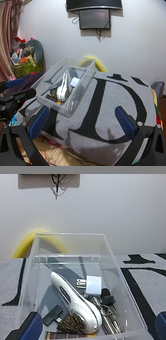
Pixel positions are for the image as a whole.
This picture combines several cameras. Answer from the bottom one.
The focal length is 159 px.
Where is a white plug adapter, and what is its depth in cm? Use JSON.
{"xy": [93, 285], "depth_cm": 29.4}
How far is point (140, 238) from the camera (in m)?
1.380
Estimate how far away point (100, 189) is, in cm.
104.5
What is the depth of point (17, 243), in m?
1.048
